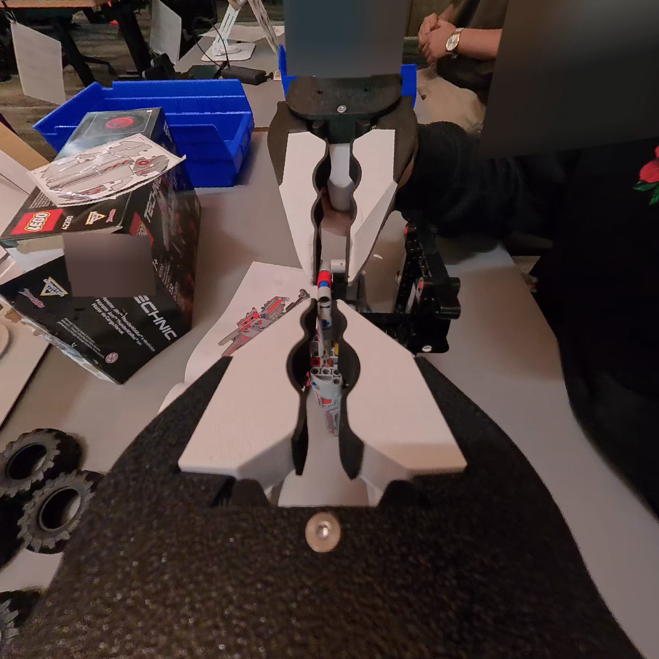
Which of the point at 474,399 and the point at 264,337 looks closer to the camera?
the point at 264,337

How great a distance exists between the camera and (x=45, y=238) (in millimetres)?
222

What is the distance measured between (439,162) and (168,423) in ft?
1.117

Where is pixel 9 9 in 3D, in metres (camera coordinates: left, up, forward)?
(2.278, 2.271, 2.061)

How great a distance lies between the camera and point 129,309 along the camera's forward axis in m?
0.268

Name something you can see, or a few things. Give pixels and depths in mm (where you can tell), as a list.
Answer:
- slim lego sub-assembly (326,380): 172 mm
- black lego box (103,279)
- sticker sheet (103,174): 273 mm

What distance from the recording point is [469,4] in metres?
0.942

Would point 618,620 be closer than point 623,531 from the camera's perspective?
Yes

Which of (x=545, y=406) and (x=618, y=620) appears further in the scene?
(x=545, y=406)

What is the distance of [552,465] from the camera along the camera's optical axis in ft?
0.834

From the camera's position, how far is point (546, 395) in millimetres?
292

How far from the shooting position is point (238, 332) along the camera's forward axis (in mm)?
329

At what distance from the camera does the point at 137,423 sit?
276 mm

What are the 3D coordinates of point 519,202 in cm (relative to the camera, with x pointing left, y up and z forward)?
(-22.5, 15.0, 35.0)

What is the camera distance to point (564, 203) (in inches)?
12.67

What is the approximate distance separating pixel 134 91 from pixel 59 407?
0.621 m

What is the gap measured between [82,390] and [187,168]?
1.288ft

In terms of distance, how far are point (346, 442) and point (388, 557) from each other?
28 mm
